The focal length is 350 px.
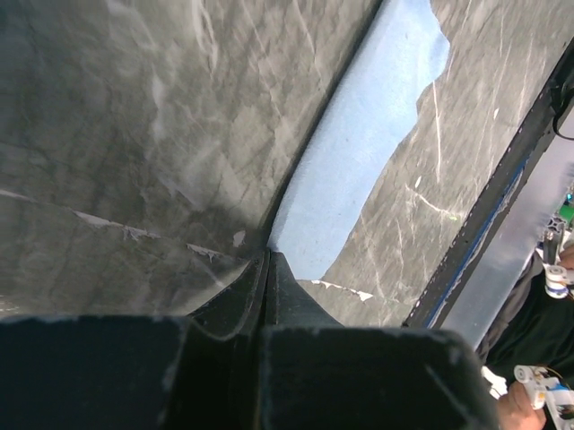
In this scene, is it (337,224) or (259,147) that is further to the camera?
(337,224)

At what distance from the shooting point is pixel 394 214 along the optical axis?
0.23m

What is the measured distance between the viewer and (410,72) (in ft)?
0.56

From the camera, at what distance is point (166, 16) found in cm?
9.3

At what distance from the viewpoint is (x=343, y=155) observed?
16.3 cm

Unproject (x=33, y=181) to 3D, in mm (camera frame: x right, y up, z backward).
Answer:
(-64, 9, -88)

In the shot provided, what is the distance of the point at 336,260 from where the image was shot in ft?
0.67

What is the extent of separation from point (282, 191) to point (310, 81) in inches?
1.79

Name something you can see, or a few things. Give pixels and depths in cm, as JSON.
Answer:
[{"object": "cloth", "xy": [359, 144], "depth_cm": 16.8}]

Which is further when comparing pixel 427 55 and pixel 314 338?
pixel 427 55

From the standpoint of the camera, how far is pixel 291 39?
12.2cm

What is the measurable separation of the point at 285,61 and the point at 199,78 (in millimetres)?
34

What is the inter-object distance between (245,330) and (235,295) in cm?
2.5

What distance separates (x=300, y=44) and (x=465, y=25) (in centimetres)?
12.4

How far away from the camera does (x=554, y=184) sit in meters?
0.57

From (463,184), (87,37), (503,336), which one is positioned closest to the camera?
(87,37)

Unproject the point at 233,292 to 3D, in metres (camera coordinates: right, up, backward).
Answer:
(-0.014, -0.021, -0.096)

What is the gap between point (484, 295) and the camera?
1.797ft
